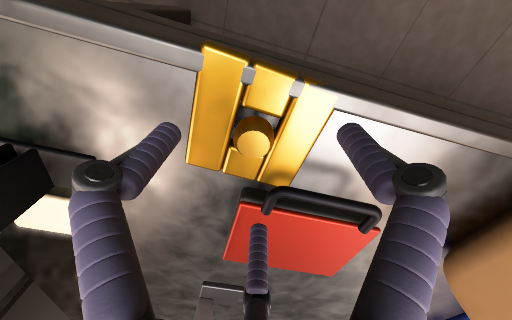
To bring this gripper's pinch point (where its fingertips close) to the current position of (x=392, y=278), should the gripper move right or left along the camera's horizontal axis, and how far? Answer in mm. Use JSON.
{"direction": "right", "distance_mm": 32}

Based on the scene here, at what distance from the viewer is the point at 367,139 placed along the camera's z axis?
0.295 ft

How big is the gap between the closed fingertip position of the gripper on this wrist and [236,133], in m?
0.052

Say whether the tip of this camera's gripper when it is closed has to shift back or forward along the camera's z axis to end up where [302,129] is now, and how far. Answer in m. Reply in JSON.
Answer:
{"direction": "forward", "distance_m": 0.052}

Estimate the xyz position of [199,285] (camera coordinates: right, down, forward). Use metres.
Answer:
(-0.123, 0.274, 0.434)

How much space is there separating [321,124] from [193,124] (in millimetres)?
116

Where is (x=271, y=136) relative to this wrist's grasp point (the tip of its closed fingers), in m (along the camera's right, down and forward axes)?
(0.012, -0.028, 0.039)

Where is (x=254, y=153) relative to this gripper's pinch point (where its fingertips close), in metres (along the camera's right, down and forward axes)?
(-0.003, -0.013, 0.045)

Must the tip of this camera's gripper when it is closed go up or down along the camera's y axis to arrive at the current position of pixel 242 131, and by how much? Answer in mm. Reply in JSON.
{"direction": "up", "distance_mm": 31}

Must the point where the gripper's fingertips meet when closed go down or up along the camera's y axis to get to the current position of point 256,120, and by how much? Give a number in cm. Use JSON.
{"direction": "up", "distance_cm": 4.1}

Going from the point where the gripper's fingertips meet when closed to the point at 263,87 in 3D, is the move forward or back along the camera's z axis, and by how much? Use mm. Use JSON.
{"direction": "forward", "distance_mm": 31}

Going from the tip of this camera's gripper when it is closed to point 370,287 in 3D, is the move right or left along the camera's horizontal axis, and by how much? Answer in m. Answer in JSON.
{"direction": "right", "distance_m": 0.028}

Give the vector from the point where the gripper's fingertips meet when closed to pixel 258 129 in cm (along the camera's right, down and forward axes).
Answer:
(0.1, -3.2, 3.3)

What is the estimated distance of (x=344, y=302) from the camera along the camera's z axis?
0.469 metres

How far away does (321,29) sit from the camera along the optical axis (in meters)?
0.800

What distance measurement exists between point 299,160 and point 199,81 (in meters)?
0.118

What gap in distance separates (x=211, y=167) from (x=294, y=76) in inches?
4.74

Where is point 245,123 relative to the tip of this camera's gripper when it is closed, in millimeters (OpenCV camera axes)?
(-10, -38, 36)

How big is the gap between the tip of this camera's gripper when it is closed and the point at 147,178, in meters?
0.067

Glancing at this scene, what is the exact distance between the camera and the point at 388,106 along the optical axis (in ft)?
0.549
